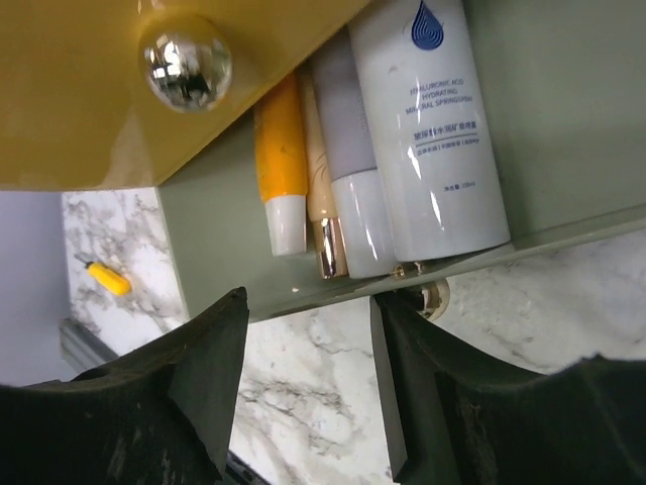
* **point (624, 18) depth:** 13.8 centimetres.
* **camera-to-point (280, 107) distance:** 17.8 centimetres.
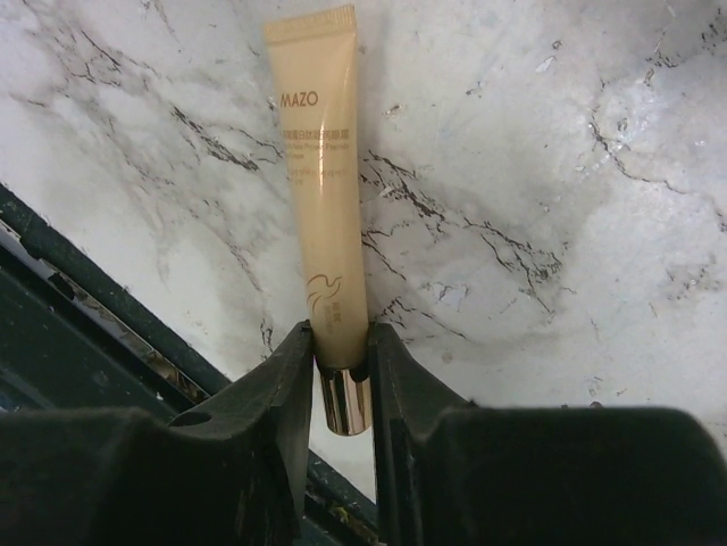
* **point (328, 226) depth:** 11.9 centimetres.
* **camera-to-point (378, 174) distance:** 13.2 centimetres.
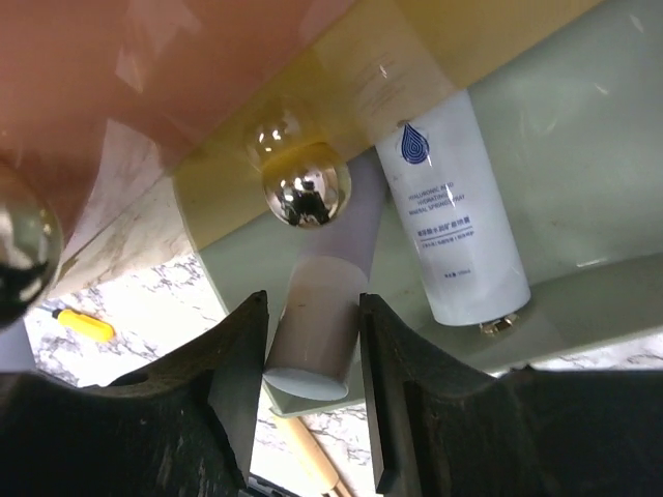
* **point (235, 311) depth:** 12.6 centimetres.
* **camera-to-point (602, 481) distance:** 2.9 centimetres.
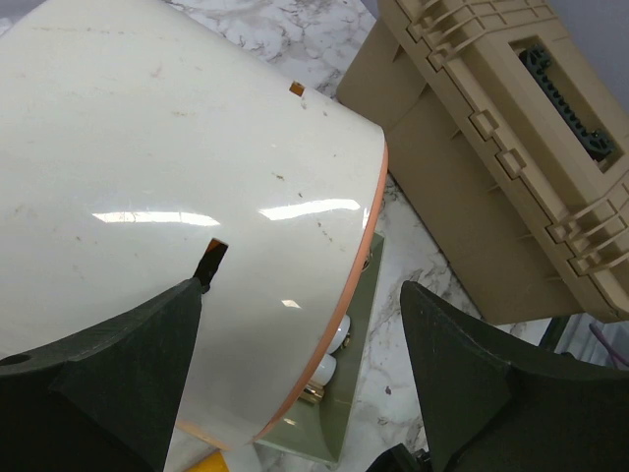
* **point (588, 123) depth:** 44.0 centimetres.
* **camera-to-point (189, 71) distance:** 17.5 centimetres.
